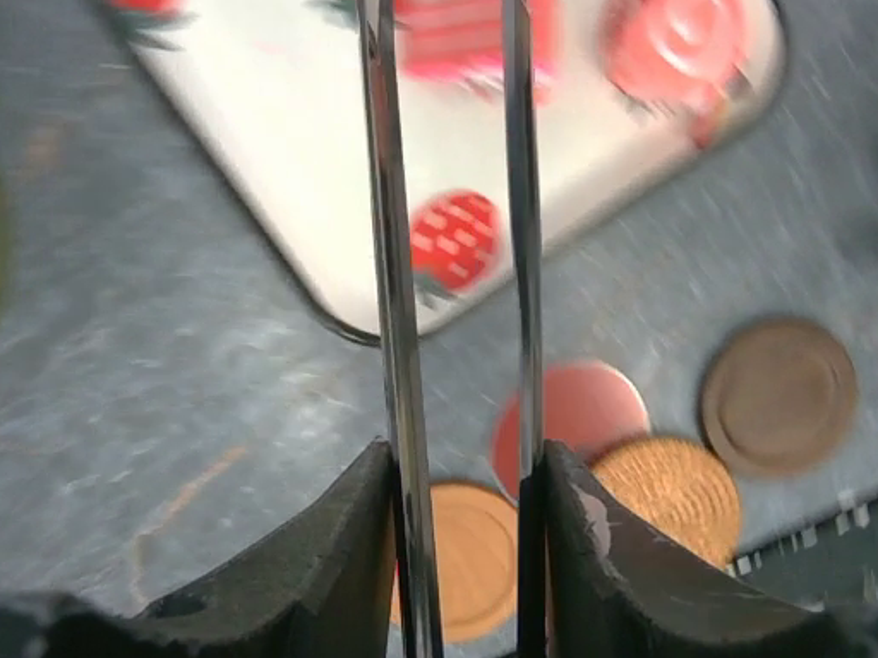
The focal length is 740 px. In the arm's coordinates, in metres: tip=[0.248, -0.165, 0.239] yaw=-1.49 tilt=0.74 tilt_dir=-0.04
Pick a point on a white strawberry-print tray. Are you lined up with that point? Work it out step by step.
White strawberry-print tray: pixel (235, 12)
Going straight down, the gripper lands at: (423, 330)
Offset right in the picture ≈ -0.082 m
Offset up in the picture ≈ 0.147 m
Picture right, in the arm's axes = (cos(yaw), sin(yaw)) = (cos(-1.49), sin(-1.49)) = (0.081, -0.997)
Picture up, in the arm's axes = (-sin(yaw), cos(yaw)) = (0.997, 0.081)
Move = offset right × picture right + offset up × picture up = -0.082 × (0.081, -0.997) + 0.147 × (0.997, 0.081) = (0.140, 0.094) m
Goal = tip + move = (0.248, -0.165) + (0.140, 0.094) = (0.388, -0.071) m
Length of the move = √(0.140² + 0.094²) = 0.169 m
Lined up (within 0.02 m)? 0.169 ≥ 0.02, so no
